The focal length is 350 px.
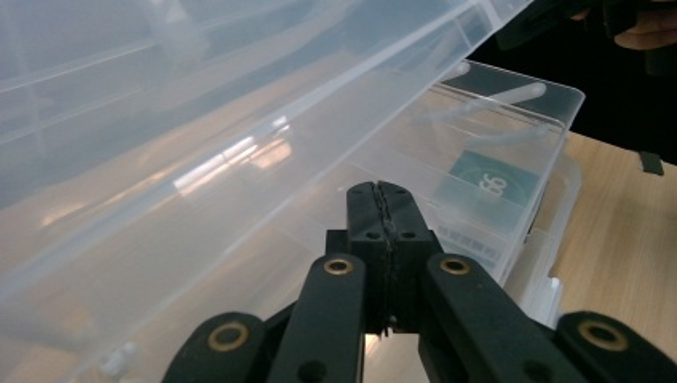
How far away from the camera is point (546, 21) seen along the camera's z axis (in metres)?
0.236

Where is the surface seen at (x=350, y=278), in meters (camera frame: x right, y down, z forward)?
(0.003, 0.018, 0.069)

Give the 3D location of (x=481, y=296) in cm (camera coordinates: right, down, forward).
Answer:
(2.6, 2.0, 6.3)

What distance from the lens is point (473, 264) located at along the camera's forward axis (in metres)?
0.075

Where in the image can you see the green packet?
(490, 181)

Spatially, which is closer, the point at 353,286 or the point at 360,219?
the point at 353,286

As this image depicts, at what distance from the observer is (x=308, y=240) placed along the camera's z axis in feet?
1.101

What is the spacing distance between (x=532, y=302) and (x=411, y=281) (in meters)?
0.149

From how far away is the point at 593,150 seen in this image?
44.8 centimetres

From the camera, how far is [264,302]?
0.955 feet

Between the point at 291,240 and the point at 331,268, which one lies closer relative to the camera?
the point at 331,268

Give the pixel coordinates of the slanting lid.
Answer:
[198,120]

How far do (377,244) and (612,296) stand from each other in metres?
0.330

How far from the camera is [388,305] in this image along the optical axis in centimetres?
8.3

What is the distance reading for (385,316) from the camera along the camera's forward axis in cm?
8.3

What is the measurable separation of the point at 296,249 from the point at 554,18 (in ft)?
0.898

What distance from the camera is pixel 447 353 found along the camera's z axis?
0.069m

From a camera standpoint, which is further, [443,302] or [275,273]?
[275,273]

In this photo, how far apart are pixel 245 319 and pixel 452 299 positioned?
38 millimetres
